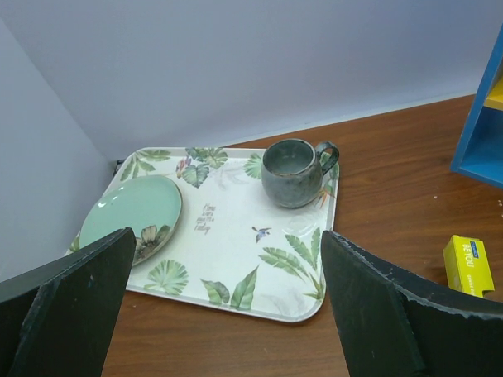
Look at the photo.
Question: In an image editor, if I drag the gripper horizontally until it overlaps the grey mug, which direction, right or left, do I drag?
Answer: Right

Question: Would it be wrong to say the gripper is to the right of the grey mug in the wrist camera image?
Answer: Yes

